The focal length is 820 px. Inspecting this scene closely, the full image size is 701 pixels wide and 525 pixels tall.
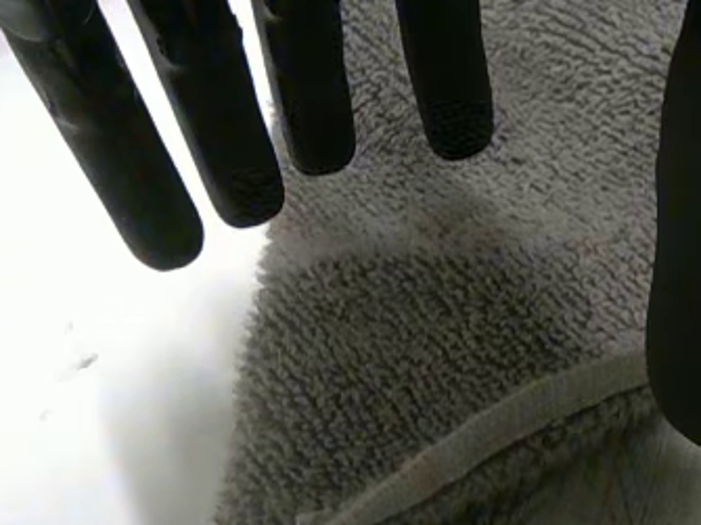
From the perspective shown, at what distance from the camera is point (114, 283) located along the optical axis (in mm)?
257

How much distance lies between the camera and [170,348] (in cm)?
21.9

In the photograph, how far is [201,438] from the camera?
18.8 cm

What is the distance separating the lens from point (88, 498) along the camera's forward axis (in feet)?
0.61

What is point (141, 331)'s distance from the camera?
0.753ft

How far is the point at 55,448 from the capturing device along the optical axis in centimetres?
20.4

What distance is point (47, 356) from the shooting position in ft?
0.78
